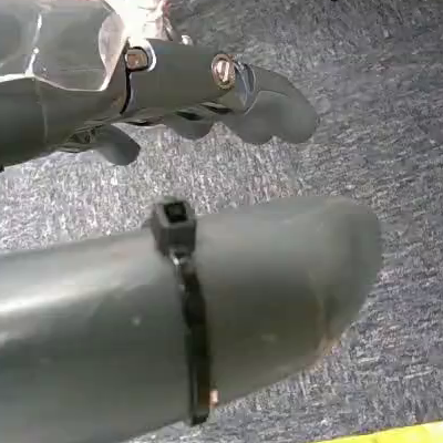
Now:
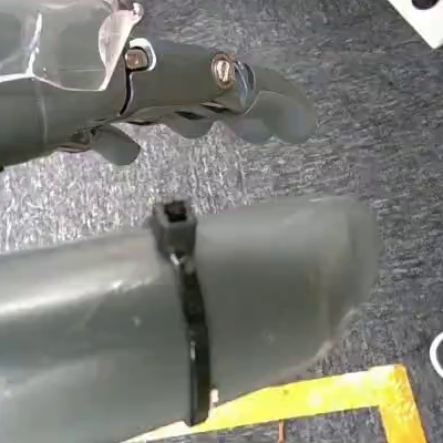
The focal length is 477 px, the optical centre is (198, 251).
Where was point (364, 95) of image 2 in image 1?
[438, 109]
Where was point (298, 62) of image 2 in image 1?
[360, 80]
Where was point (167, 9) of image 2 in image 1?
[216, 38]
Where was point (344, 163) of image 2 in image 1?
[422, 184]
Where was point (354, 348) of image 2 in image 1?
out of view
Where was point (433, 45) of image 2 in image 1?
out of view
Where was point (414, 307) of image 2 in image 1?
out of view
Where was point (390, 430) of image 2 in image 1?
out of view
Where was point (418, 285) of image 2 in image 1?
out of view
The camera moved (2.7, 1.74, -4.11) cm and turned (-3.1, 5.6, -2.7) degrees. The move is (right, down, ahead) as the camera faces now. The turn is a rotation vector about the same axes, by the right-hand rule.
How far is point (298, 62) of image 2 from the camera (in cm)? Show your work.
Same point in image 1: (360, 80)
Lens distortion: small
Corrected for the turn = (360, 80) rotated by (3.1, -5.6, 2.7) degrees = (321, 62)
Disparity in x = 321 - 298 = 23 px
Pixels from centre = 321 - 198 = 123 px
Depth = (focal length · move right - pixels from centre · move ahead) / disparity = (477 · 2.7 - 123 · (-4.11)) / 23 = (1287.9 - (-505.53)) / 23 = 1793.43 / 23 = 78.0 cm
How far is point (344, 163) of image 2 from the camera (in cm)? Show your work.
Same point in image 1: (422, 184)
Lens distortion: small
Corrected for the turn = (422, 184) rotated by (3.1, -5.6, 2.7) degrees = (372, 170)
Disparity in x = 372 - 344 = 28 px
Pixels from centre = 372 - 198 = 174 px
Depth = (focal length · move right - pixels from centre · move ahead) / disparity = (477 · 2.7 - 174 · (-4.11)) / 28 = (1287.9 - (-715.14)) / 28 = 2003.04 / 28 = 71.5 cm
